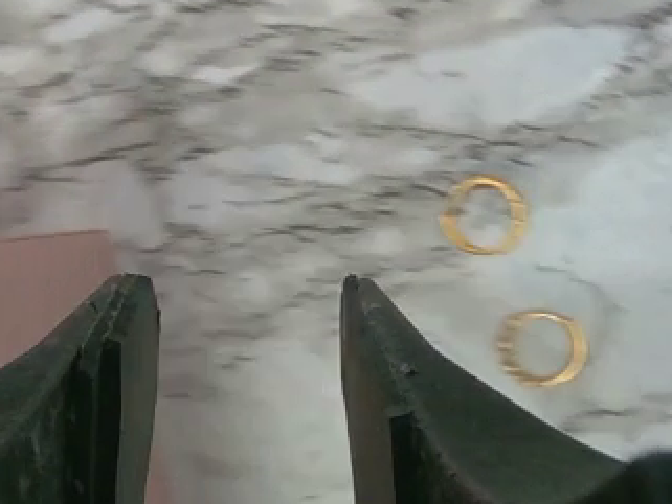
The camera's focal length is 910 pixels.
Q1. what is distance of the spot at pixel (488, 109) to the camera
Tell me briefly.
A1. 9.8 in.

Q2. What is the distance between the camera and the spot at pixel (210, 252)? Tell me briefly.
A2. Close to 10.5 in.

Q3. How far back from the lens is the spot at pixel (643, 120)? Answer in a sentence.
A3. It's about 9.5 in away.

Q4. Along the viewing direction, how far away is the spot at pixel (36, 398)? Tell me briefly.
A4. 3.6 in or so.

